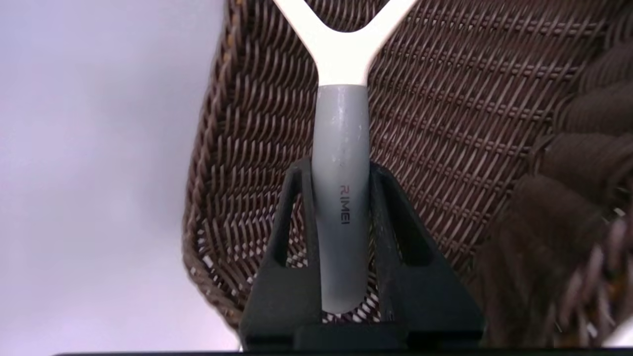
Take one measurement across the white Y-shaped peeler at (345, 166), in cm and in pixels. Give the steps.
Physical size ≈ 9.3 cm
Opposite edges: (345, 32), (345, 312)
Size in the image = 312 − 32 = 280 px
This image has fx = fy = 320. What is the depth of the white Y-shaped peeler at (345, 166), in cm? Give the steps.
Depth = focal length × physical size / size in the image = 320 × 9.3 / 280 = 10.6 cm
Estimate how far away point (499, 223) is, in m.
0.178
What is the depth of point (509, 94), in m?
0.178
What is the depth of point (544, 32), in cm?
16.5
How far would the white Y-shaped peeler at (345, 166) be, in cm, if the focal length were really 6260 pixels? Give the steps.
Depth = focal length × physical size / size in the image = 6260 × 9.3 / 280 = 207.9 cm
